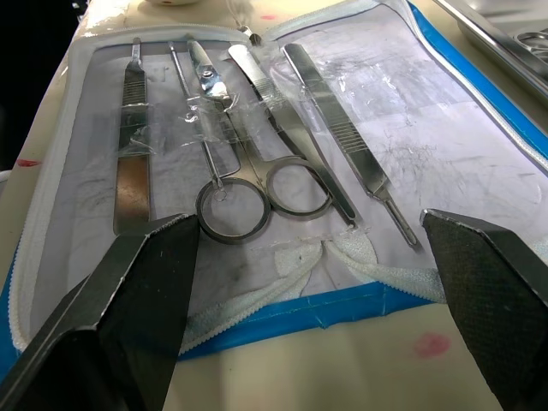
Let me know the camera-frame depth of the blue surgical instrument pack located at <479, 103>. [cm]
13.3 cm
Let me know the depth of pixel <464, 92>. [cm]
13.8 cm
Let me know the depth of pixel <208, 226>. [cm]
10.2 cm
